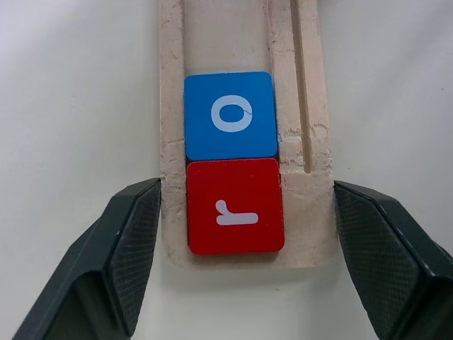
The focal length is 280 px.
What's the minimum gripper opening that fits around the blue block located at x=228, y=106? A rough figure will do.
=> 33 mm
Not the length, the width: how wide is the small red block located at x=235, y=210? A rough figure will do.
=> About 32 mm across.
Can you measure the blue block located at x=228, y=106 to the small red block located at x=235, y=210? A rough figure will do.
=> Roughly 38 mm in a straight line.
